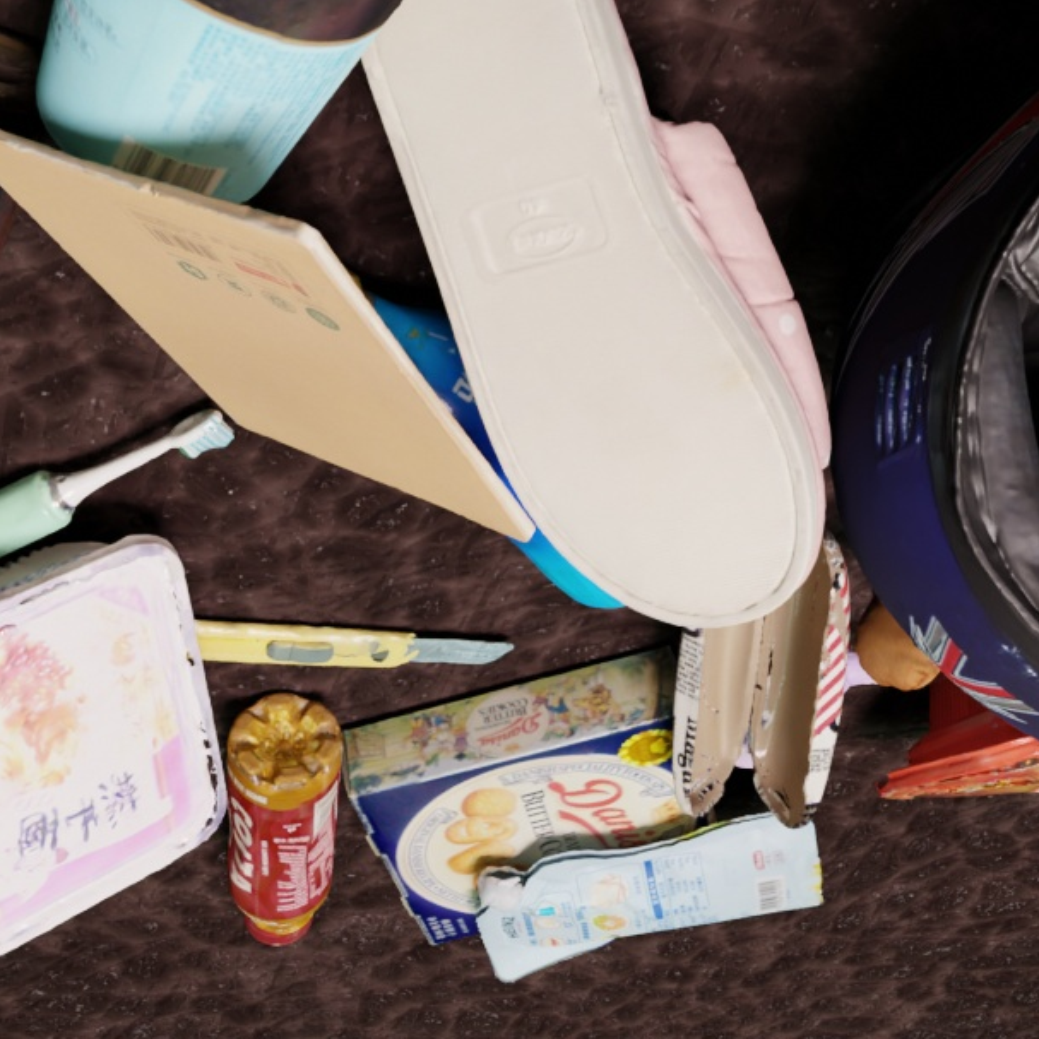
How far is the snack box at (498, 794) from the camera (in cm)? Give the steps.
Edge pixels: (347, 796), (672, 711)
Actual span ~ 18.4 cm
Span in the image = sqrt((672 - 347)**2 + (796 - 711)**2) = 336 px
Focal length ~ 1570 px
Distance = focal length * actual span / span in the image = 1570 * 18.4 / 336 = 86.0 cm
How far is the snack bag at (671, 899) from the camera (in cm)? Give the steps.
Edge pixels: (478, 930), (816, 844)
Actual span ~ 19.2 cm
Span in the image = sqrt((816 - 478)**2 + (930 - 844)**2) = 349 px
Distance = focal length * actual span / span in the image = 1570 * 19.2 / 349 = 86.4 cm
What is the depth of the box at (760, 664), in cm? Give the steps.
Edge pixels: (823, 540), (796, 826)
Actual span ~ 13.8 cm
Span in the image = sqrt((823 - 796)**2 + (826 - 540)**2) = 287 px
Distance = focal length * actual span / span in the image = 1570 * 13.8 / 287 = 75.5 cm
